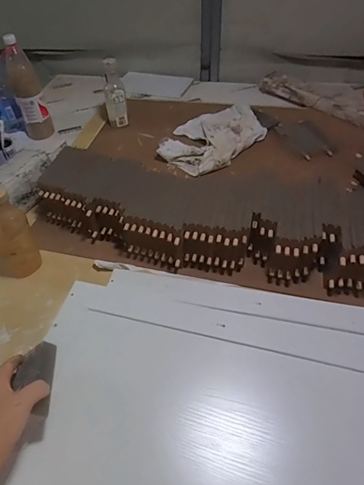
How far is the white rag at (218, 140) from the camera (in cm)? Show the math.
Edge pixels: (172, 165), (249, 105)
Actual span ~ 28.6 cm
Span in pixels = sqrt((249 - 172)**2 + (165 - 105)**2) = 98 px
Focal length ~ 360 px
Distance from the camera = focal length * actual span / span in pixels = 360 * 28.6 / 98 = 105.1 cm
